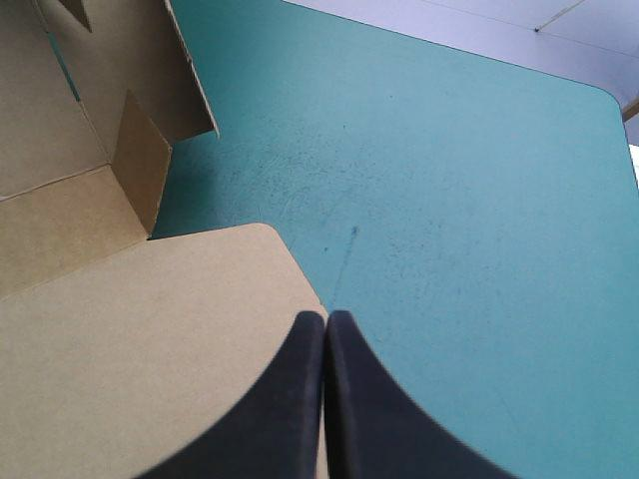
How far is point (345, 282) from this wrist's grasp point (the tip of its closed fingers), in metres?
0.325

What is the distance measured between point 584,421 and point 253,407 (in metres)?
0.425

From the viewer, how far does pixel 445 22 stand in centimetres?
233.1

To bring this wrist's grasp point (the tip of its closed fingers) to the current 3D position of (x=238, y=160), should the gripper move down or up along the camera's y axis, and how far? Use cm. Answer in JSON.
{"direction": "up", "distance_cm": 9.0}

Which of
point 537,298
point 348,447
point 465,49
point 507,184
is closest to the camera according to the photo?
point 348,447

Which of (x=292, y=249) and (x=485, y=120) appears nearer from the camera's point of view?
(x=292, y=249)

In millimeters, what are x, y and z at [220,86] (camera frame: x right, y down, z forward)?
(-113, -150, 571)

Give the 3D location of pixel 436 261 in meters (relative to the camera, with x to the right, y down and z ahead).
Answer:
(0.114, 0.044, 0.475)

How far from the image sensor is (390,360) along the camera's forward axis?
40.9 centimetres

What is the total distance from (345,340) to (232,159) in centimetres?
42.8

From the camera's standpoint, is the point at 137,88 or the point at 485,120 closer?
the point at 137,88

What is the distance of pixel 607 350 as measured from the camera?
0.451 meters

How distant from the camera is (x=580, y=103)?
0.669 metres

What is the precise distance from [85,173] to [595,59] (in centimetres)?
252.8

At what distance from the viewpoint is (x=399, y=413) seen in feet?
0.252

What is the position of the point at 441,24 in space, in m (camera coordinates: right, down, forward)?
(0.575, -0.895, 2.314)

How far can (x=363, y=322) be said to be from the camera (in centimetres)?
42.4

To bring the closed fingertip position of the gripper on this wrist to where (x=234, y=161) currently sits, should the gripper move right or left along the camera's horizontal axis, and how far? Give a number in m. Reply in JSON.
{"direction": "left", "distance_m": 0.088}

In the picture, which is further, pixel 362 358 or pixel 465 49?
pixel 465 49

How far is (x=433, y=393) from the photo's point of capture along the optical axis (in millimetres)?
399

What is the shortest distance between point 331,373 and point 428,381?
0.338 metres

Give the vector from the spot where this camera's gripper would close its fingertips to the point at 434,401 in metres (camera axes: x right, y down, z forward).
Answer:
(0.091, 0.116, 0.273)

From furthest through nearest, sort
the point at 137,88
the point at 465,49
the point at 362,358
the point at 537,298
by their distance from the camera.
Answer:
the point at 465,49 → the point at 537,298 → the point at 137,88 → the point at 362,358

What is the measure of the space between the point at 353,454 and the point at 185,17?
661 mm

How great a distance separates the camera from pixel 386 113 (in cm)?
59.3

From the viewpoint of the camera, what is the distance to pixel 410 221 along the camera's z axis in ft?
1.637

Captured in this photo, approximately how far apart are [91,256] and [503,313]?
1.183 ft
